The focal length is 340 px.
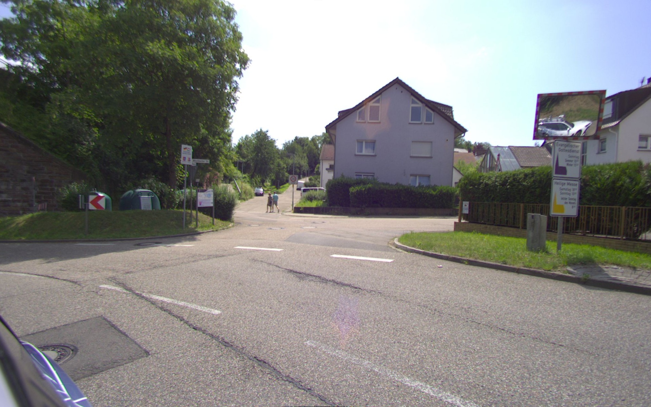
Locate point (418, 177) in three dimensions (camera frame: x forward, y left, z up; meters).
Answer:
(29.33, -8.47, 2.07)

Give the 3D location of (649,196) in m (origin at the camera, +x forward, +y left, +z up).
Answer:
(7.55, -7.35, 0.12)

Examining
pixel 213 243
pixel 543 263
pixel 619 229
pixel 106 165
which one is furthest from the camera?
pixel 106 165

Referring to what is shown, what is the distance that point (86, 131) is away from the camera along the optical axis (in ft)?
66.2

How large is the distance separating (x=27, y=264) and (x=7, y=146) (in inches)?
515

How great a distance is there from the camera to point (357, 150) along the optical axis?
98.5 feet

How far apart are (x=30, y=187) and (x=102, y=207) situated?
829 cm

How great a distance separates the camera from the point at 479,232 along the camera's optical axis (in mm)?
11503

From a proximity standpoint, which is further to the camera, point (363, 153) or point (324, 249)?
point (363, 153)

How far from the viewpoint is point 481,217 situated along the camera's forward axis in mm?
12207

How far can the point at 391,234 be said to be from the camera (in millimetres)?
13158

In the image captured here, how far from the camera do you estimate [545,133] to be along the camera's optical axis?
6.97 metres

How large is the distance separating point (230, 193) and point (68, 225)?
7.50 meters

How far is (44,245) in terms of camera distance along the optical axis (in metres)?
11.6

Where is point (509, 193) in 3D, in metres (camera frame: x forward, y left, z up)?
(10.85, -6.07, 0.28)

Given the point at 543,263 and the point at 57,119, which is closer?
the point at 543,263

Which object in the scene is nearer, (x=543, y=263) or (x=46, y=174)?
(x=543, y=263)

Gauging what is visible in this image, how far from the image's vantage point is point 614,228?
8.52 metres

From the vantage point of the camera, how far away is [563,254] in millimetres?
6619

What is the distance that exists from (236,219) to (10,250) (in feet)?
37.1

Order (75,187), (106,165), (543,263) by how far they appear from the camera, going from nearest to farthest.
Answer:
(543,263), (75,187), (106,165)

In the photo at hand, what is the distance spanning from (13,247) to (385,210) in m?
20.0

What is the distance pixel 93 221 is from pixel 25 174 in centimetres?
793
